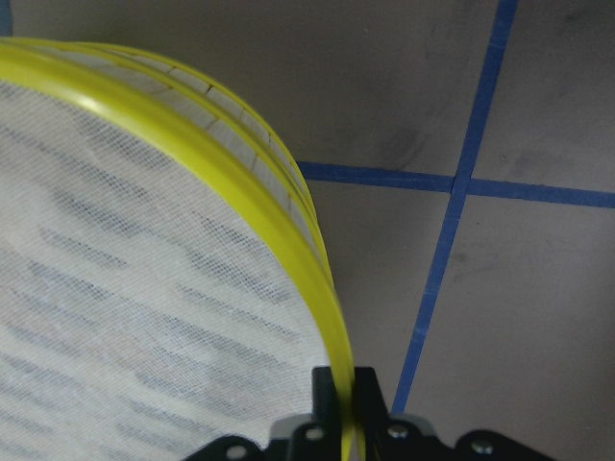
> What is the distance between the camera and the surface at column 110, row 67?
The range from the camera to the surface at column 110, row 67 is 127 millimeters.
> What is the Euclidean distance between the surface at column 110, row 67 and the surface at column 9, row 61?
A string stretched from the surface at column 110, row 67 to the surface at column 9, row 61 would measure 24 millimeters.
> What's the camera-distance offset of the surface at column 342, row 282 beyond the surface at column 2, row 431?
Behind the surface at column 2, row 431, at a greater camera distance, sits the surface at column 342, row 282, by 82 millimeters.
> I'd like the distance from the camera to the surface at column 9, row 61.
Along the camera's viewing axis, the surface at column 9, row 61 is 114 millimeters out.
> Report the depth value at the surface at column 524, row 324.
The surface at column 524, row 324 is at a depth of 312 millimeters.
> The surface at column 235, row 69 — depth?
Looking through the camera, the surface at column 235, row 69 is about 228 millimeters away.
> If I'm looking through this camera, how far away is the surface at column 41, row 43?
By my estimate, the surface at column 41, row 43 is 127 millimeters from the camera.
